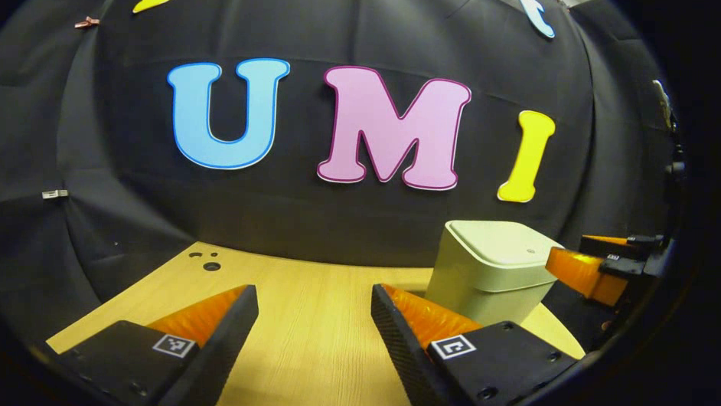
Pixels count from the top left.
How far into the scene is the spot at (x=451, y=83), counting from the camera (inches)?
Maybe 19.9 inches.
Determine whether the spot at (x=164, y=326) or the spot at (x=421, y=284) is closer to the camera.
The spot at (x=164, y=326) is the nearer one.
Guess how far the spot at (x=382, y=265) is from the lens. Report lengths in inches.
It's about 28.2 inches away.
